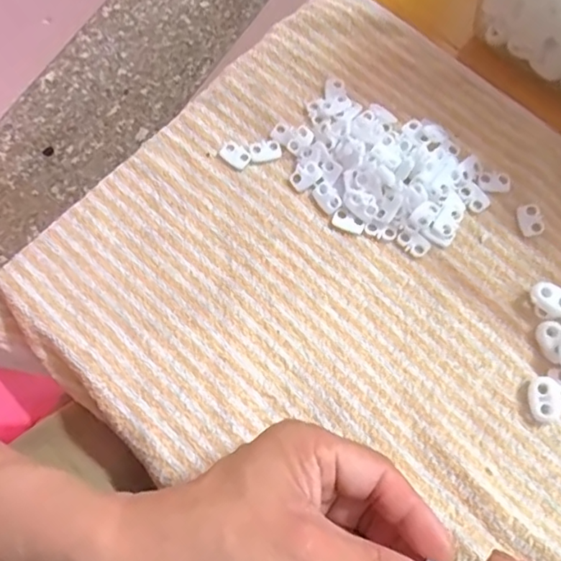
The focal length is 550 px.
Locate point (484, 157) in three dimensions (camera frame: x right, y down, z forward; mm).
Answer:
(120, -72, 320)

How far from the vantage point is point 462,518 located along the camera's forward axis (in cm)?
26.8

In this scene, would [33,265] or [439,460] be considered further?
[33,265]

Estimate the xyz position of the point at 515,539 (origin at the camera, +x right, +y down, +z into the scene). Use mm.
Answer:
(113, 125, 263)

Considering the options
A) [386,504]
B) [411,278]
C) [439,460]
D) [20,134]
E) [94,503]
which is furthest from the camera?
[20,134]

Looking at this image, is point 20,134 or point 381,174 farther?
point 20,134

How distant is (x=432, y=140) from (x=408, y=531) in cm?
21.0

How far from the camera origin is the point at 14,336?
0.33 m

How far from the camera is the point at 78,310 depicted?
0.30 metres

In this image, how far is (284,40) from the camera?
1.149 feet

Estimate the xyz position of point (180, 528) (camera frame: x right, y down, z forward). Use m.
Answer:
(-0.036, 0.090, 0.197)

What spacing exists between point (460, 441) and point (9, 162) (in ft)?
2.87

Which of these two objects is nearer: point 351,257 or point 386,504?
point 386,504

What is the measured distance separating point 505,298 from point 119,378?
0.21m

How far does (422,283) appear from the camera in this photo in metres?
0.30

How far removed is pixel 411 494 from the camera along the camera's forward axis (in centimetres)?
23.1

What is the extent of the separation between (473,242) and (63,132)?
798 mm

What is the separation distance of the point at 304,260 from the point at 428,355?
3.34 inches

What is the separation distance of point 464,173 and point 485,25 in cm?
9.1

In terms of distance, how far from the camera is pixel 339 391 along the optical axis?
287mm

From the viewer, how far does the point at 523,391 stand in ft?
0.93

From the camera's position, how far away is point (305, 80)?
0.34 meters

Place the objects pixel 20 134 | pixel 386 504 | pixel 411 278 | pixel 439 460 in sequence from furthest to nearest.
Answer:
1. pixel 20 134
2. pixel 411 278
3. pixel 439 460
4. pixel 386 504
